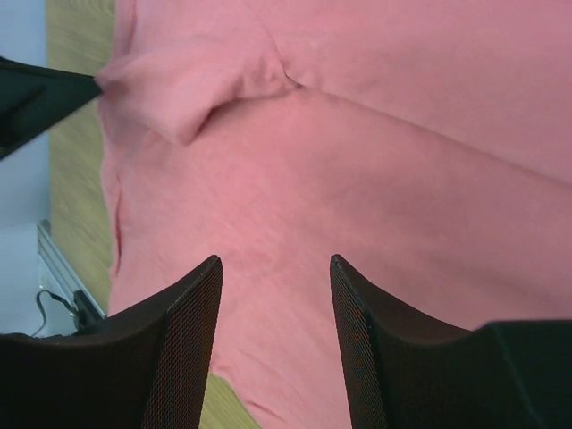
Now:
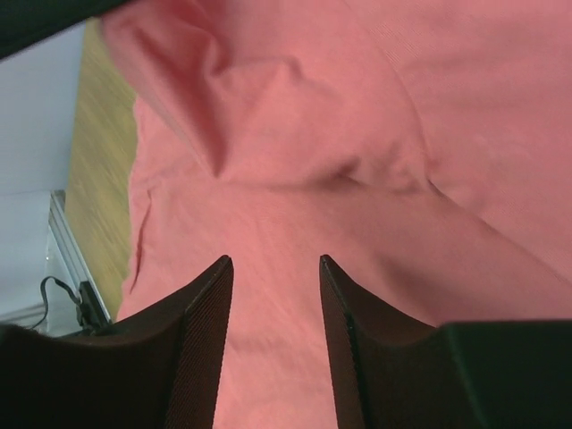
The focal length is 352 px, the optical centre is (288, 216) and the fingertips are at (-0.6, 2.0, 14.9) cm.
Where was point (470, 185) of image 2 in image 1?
[310, 69]
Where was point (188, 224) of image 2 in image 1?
[152, 191]
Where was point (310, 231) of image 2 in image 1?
[238, 156]
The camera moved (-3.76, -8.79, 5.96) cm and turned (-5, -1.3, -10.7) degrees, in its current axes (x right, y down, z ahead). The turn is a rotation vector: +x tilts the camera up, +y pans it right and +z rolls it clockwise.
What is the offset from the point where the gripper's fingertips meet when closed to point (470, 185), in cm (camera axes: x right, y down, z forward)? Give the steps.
Match in image 1: (310, 69)
Lens distortion: small
Corrected for the turn = (310, 69) rotated by (5, 1.3, 10.7) degrees = (350, 39)
Shift in y = 39 − 185 = -146 px
Pixels from centre = 39 − 216 = -177 px
Depth = (focal length × move down − pixels from centre × move ahead) ÷ shift = (352 × (-8.79) − (-177) × 5.96) ÷ (-146) = (-3094.08 − (-1054.92)) ÷ (-146) = -2039.16 ÷ (-146) = 14.0 cm
Right of the camera = (x − centre x) × depth ÷ focal length = (470 − 288) × 14.0 ÷ 352 = 7.2 cm
Down from the camera = (y − centre y) × depth ÷ focal length = (185 − 216) × 14.0 ÷ 352 = -1.2 cm
From the fingertips = (right, down, depth) − fingertips = (7.2, -1.2, 14.0) − (-0.6, 2.0, 14.9) = (7.8, -3.2, -0.9) cm
Between the fingers? no
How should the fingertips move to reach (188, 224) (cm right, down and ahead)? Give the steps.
Match in image 1: (152, 191)
Lens distortion: small
Corrected for the turn = (152, 191) rotated by (5, 1.3, 10.7) degrees = (169, 136)
Shift in y = 136 − 224 = -88 px
Pixels from centre = 136 − 216 = -80 px
Depth = (focal length × move down − pixels from centre × move ahead) ÷ shift = (352 × (-8.79) − (-80) × 5.96) ÷ (-88) = (-3094.08 − (-476.8)) ÷ (-88) = -2617.28 ÷ (-88) = 29.7 cm
Right of the camera = (x − centre x) × depth ÷ focal length = (188 − 288) × 29.7 ÷ 352 = -8.4 cm
Down from the camera = (y − centre y) × depth ÷ focal length = (224 − 216) × 29.7 ÷ 352 = 0.7 cm
From the fingertips = (right, down, depth) − fingertips = (-8.4, 0.7, 29.7) − (-0.6, 2.0, 14.9) = (-7.8, -1.3, 14.8) cm
Between the fingers? no
